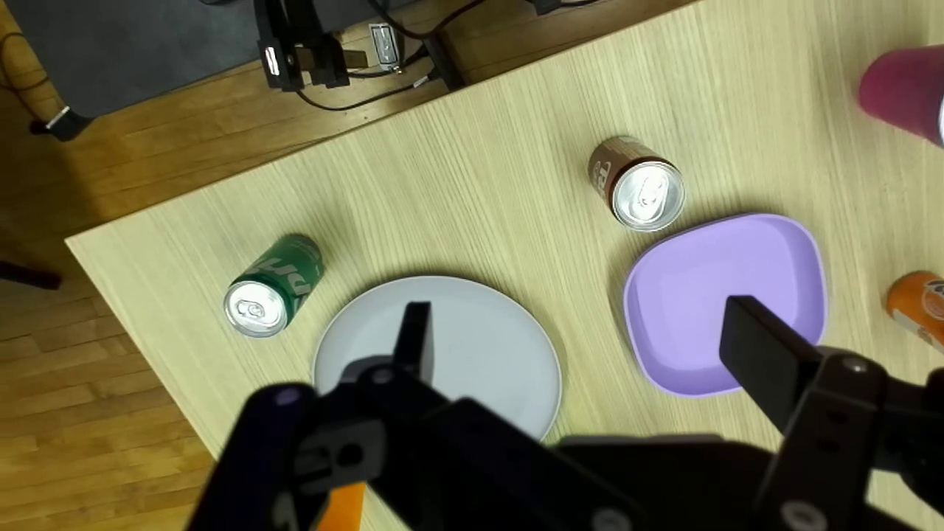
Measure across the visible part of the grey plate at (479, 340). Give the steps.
Physical size ≈ 24.9 cm
Edge pixels: (330, 322), (561, 372)
Size in the image = √((561 - 330)² + (372 - 322)²) = 236 px
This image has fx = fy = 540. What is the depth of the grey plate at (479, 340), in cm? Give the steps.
Distance from the camera = focal length · physical size / size in the image = 540 · 24.9 / 236 = 57.0 cm
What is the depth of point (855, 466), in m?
0.083
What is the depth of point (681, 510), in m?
0.083
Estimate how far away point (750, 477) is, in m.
0.089
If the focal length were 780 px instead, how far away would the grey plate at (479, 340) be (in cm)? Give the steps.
Distance from the camera = focal length · physical size / size in the image = 780 · 24.9 / 236 = 82.3 cm
